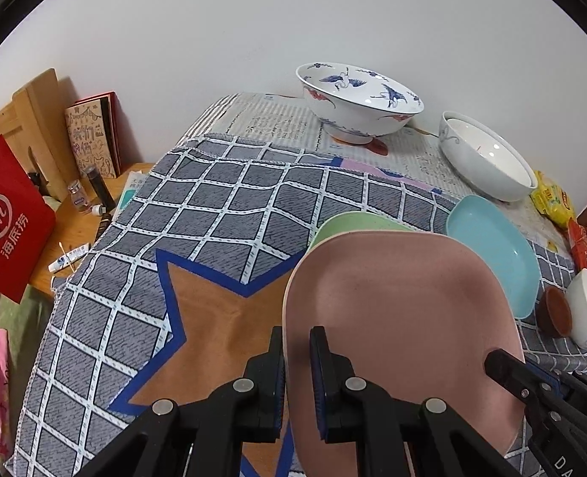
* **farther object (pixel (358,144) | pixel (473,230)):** Pixel (358,144).
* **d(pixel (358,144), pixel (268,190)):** 6.9 in.
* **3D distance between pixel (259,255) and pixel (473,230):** 9.7 in.
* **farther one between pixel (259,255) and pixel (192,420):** Pixel (259,255).
